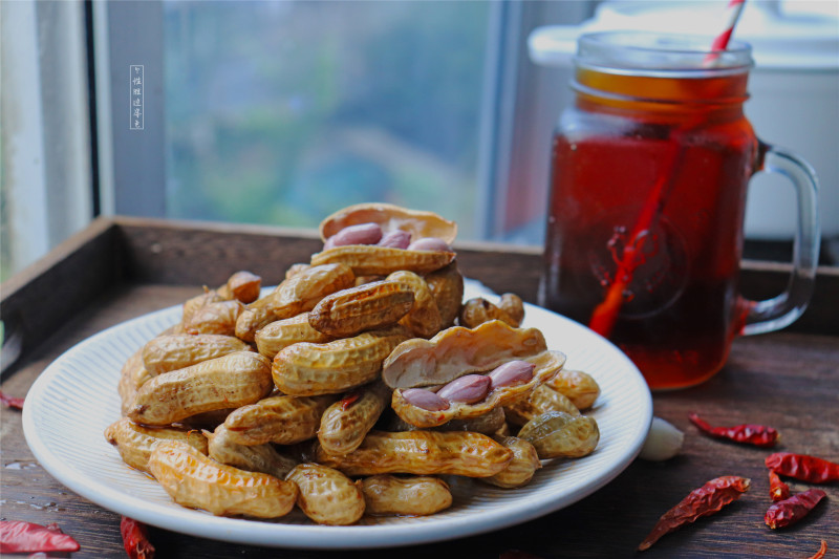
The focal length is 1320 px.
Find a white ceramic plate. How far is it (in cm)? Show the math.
Position in the image: (474, 509)
Edge pixels: (28, 441), (637, 451)
Apparent size = √((637 − 28)² + (451 − 441)²) = 609 px
Real size ≈ 18.8 cm
Distance = focal length × real size / apparent size = 1320 × 18.8 / 609 = 40.7 cm
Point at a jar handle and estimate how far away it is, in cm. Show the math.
Position in the image: (801, 245)
Edge pixels: (782, 327), (799, 157)
Apparent size = √((799 − 782)² + (327 − 157)²) = 171 px
Real size ≈ 6.8 cm
Distance = focal length × real size / apparent size = 1320 × 6.8 / 171 = 52.5 cm
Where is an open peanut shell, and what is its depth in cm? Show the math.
Position in the image: (485, 405)
Edge pixels: (403, 420), (564, 363)
Apparent size = √((564 − 403)² + (420 − 363)²) = 171 px
Real size ≈ 5.2 cm
Distance = focal length × real size / apparent size = 1320 × 5.2 / 171 = 40.1 cm
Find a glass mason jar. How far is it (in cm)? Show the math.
Position in the image: (663, 205)
Edge pixels: (647, 35), (685, 384)
Apparent size = √((685 − 647)² + (384 − 35)²) = 351 px
Real size ≈ 13.4 cm
Distance = focal length × real size / apparent size = 1320 × 13.4 / 351 = 50.4 cm
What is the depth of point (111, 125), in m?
0.640
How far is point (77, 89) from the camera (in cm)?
62.6
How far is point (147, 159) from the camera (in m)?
0.653
